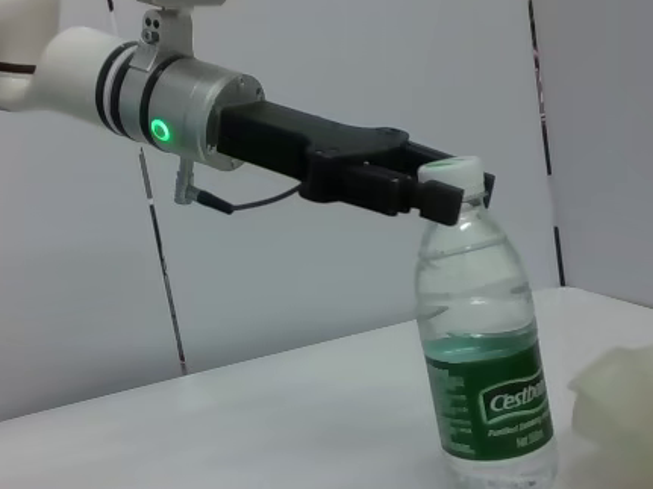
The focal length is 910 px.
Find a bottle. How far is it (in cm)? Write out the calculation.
Position in the image: (474, 305)
Edges: (423, 349), (536, 327)
Apparent size = sqrt((536 - 423)^2 + (349 - 327)^2) = 115 px
Actual size ≈ 6.0 cm
Distance = focal length * actual size / apparent size = 910 * 6.0 / 115 = 47.5 cm
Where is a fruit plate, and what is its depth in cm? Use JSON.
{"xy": [643, 398], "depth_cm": 55.1}
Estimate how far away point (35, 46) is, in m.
0.556
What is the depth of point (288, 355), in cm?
90.6
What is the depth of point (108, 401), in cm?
84.5
